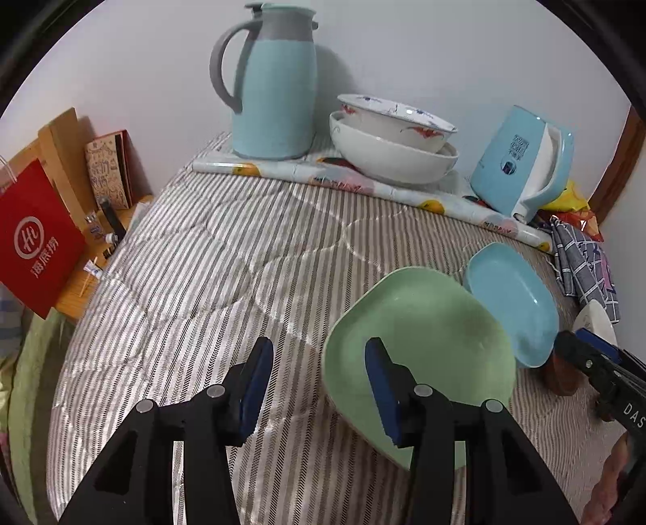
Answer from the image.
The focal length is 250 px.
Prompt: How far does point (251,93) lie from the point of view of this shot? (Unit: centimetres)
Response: 24.6

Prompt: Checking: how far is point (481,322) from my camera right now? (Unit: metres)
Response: 0.174

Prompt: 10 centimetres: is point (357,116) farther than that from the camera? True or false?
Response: True.

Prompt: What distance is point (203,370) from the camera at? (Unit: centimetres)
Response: 16.1

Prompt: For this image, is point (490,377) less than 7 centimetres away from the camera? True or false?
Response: False.

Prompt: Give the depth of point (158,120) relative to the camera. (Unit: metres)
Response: 0.378

